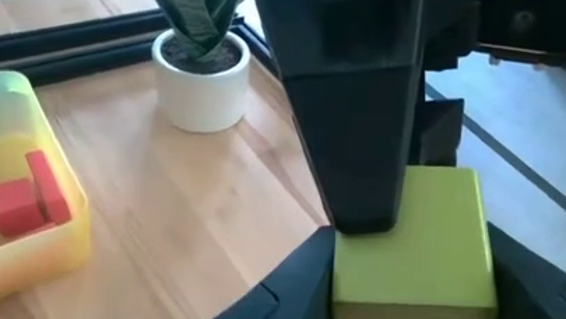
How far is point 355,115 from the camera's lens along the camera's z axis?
0.10 metres

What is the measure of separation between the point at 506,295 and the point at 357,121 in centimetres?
4.5

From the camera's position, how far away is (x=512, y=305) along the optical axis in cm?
6.9

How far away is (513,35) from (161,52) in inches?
15.12

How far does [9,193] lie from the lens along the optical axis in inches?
15.43

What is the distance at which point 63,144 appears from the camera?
478 mm

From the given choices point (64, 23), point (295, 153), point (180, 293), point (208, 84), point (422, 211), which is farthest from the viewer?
point (64, 23)

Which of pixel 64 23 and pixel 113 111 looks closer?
pixel 113 111

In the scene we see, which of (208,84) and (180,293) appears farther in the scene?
(208,84)

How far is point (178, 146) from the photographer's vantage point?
0.49m

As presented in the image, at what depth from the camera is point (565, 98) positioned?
2286 millimetres

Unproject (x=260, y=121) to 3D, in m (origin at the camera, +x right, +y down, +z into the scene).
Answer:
(-0.024, -0.045, 0.540)

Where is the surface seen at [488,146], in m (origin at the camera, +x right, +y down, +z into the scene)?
(0.915, -0.060, 1.911)

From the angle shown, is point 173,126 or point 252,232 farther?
point 173,126

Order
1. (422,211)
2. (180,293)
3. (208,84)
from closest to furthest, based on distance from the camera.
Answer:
(422,211) < (180,293) < (208,84)

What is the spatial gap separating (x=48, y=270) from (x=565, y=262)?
168.2 cm

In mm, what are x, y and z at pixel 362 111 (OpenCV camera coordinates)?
(17, -10, 95)

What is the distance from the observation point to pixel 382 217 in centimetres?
8.9

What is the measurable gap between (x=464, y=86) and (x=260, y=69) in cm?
189.4

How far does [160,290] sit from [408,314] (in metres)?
0.33

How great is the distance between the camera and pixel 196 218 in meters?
0.43

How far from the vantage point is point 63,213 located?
392mm

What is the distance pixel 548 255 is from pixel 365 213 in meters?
1.75
